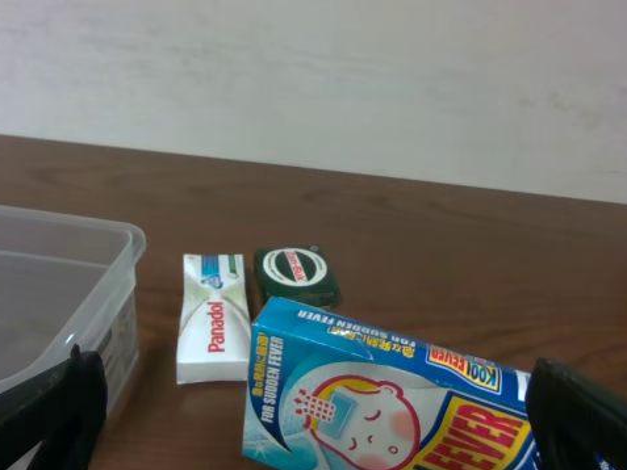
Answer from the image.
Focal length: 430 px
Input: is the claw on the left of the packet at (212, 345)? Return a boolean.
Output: False
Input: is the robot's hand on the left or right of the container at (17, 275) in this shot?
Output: right
